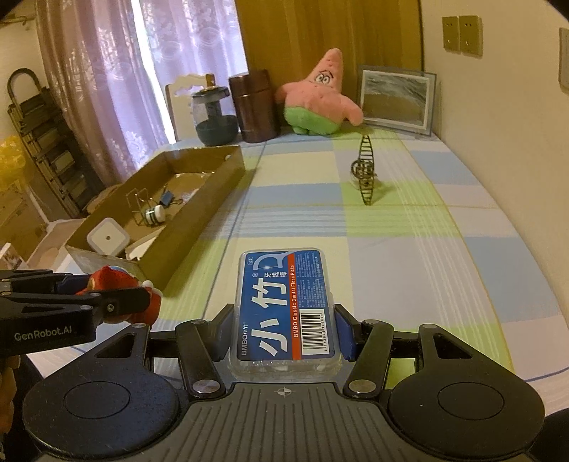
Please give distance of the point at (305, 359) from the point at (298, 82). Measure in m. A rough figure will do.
0.69 metres.
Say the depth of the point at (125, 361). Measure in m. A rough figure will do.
0.06 metres.
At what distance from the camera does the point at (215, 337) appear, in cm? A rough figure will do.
10 centimetres.
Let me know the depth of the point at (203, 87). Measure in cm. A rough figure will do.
115 centimetres.
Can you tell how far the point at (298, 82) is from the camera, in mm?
601 millimetres.
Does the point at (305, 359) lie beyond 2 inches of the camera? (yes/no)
Yes.
